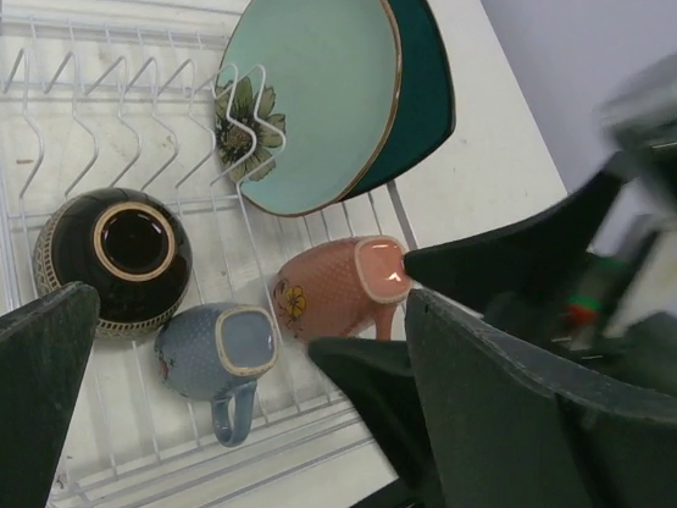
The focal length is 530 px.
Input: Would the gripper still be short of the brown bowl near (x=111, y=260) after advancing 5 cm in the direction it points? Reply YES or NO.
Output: YES
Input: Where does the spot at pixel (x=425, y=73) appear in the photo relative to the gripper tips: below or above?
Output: The spot at pixel (x=425, y=73) appears above the gripper tips in the photo.
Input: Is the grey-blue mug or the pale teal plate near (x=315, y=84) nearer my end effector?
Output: Given the grey-blue mug and the pale teal plate near (x=315, y=84), the closer one to the gripper is the grey-blue mug.
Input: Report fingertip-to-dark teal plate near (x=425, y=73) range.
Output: The gap from the gripper tips to the dark teal plate near (x=425, y=73) is around 29.1 cm.
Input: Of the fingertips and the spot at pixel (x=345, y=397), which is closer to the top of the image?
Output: The fingertips are nearer the top of the image than the spot at pixel (x=345, y=397).
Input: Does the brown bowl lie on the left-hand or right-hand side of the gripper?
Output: Compared with the jaws, the brown bowl is off to the left.
